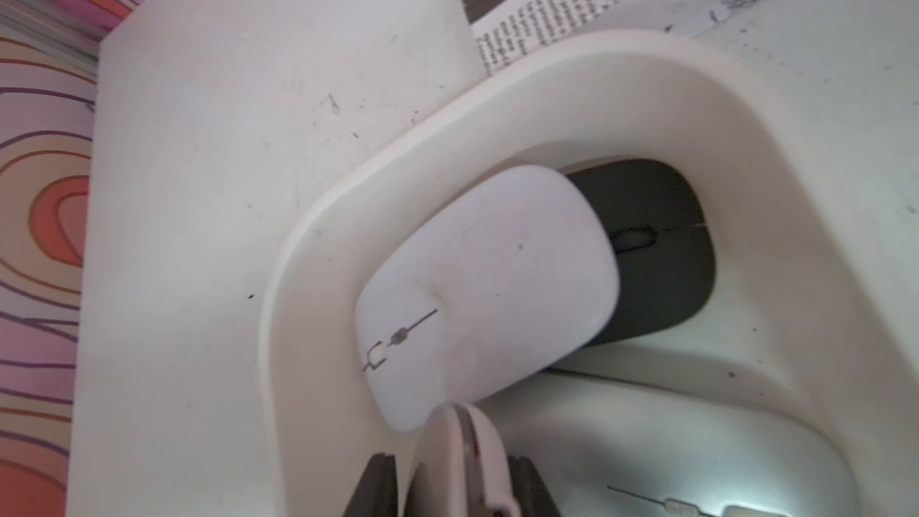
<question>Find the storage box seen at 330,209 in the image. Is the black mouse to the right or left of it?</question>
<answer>Right</answer>
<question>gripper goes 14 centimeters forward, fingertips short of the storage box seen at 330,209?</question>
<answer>No</answer>
